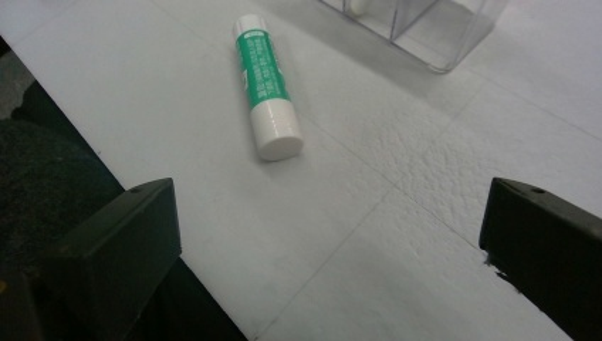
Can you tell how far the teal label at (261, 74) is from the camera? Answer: The camera is 179mm from the teal label at (261, 74).
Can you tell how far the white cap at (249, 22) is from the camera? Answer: The camera is 197mm from the white cap at (249, 22).
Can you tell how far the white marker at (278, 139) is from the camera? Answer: The camera is 163mm from the white marker at (278, 139).
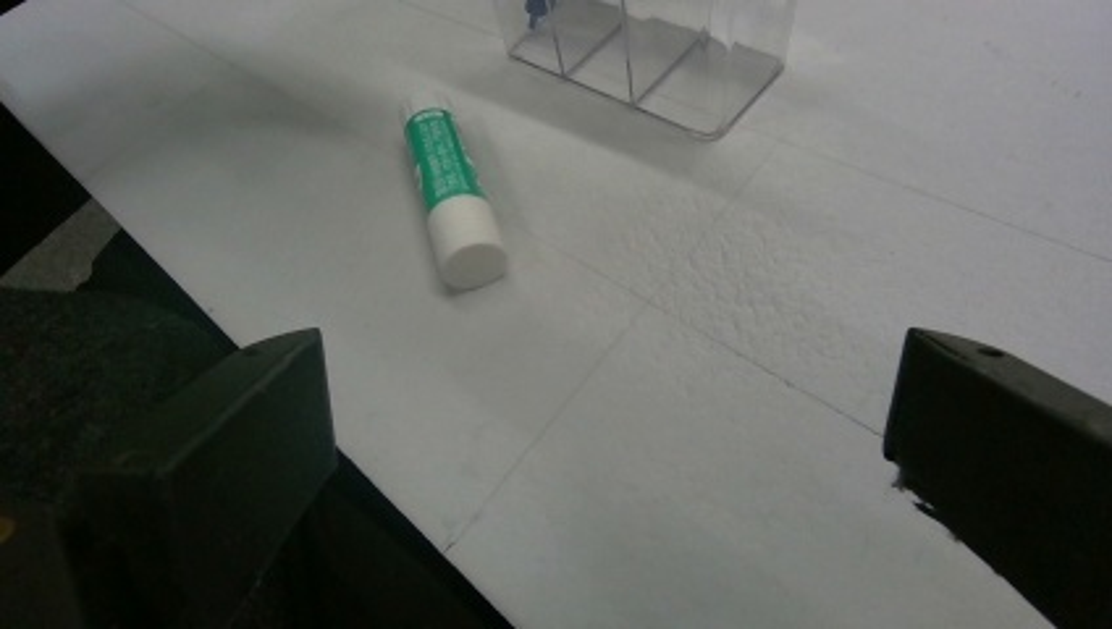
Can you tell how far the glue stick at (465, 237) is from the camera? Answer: The camera is 206mm from the glue stick at (465, 237).
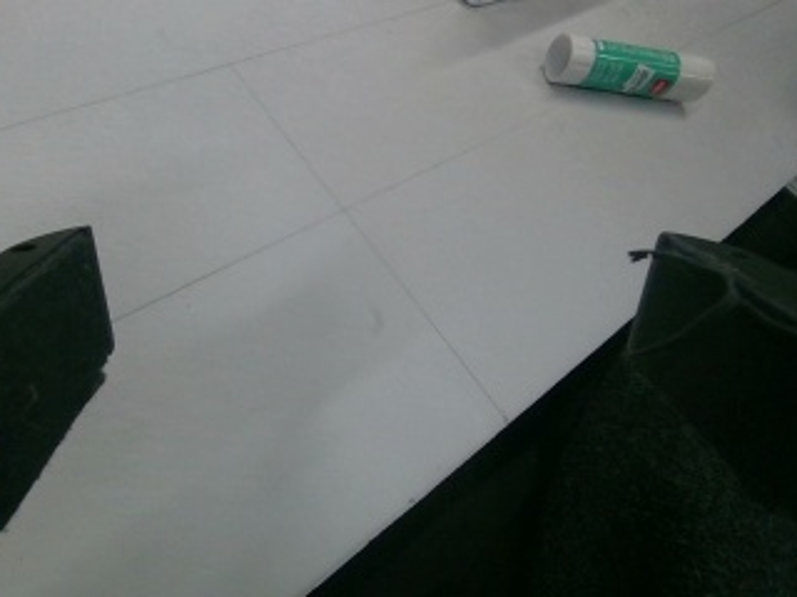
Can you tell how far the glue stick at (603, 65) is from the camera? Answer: The camera is 290mm from the glue stick at (603, 65).
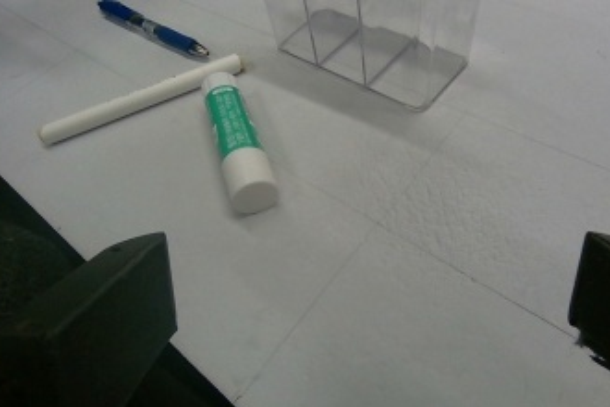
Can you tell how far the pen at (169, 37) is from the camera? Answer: The camera is 309mm from the pen at (169, 37).
